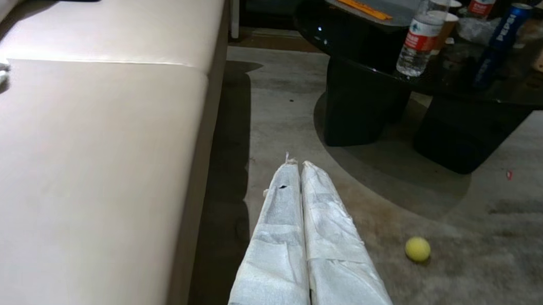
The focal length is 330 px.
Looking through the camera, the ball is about 90.9 cm away.
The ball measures 6.8 cm across.
